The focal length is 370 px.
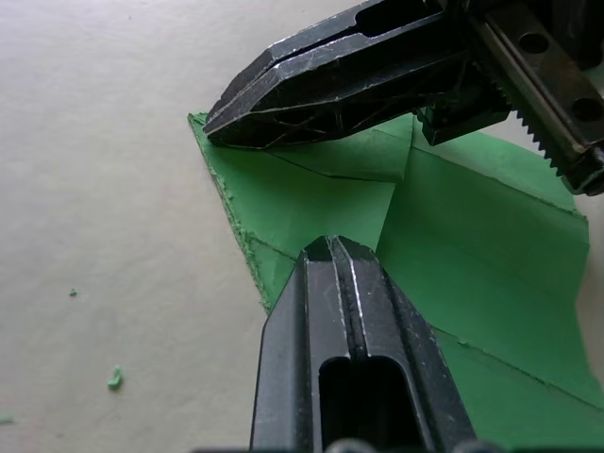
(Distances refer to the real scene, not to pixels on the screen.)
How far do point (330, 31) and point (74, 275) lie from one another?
91 millimetres

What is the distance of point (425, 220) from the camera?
0.117 meters

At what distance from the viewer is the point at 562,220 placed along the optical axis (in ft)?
0.421

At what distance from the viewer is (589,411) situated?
94 mm

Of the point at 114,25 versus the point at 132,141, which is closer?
the point at 132,141

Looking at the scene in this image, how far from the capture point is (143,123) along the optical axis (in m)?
0.115

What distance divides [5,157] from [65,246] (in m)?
0.031

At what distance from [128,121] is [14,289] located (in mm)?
58

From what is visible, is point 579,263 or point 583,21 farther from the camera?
point 579,263

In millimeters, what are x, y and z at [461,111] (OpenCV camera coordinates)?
(54, -39, 125)

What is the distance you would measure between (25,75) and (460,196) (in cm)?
14.2

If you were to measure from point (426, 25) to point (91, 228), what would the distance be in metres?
0.100

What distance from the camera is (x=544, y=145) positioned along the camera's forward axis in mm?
90

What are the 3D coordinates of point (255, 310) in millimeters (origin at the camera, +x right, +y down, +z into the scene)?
(-12, 22, 94)

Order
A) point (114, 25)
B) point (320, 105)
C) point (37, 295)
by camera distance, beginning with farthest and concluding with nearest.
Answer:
point (114, 25), point (320, 105), point (37, 295)

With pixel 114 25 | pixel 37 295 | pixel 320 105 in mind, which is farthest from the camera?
pixel 114 25

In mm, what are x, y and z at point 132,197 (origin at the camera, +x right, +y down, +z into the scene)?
(-46, -7, 101)

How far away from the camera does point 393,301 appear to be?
68 mm

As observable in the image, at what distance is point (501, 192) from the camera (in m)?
0.128

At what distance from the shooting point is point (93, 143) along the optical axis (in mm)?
106

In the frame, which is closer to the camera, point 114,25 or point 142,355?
point 142,355

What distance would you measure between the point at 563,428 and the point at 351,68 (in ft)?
0.348

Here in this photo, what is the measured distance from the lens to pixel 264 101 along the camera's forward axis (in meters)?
0.102
